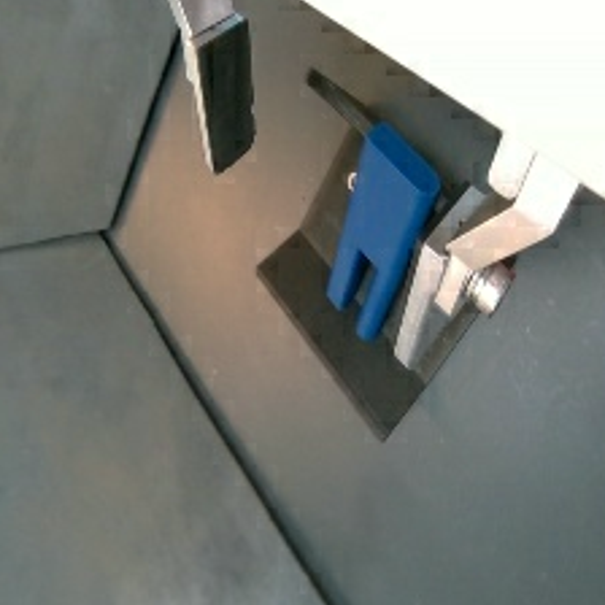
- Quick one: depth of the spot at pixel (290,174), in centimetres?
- 31.3 cm
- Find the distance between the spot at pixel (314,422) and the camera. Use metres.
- 0.318 m
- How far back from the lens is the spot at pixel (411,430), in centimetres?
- 28.1 cm
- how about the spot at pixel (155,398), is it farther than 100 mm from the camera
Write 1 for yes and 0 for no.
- 1
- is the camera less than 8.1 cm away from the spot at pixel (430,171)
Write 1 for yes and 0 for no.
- 0
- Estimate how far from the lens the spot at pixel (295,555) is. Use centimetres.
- 32.9 cm
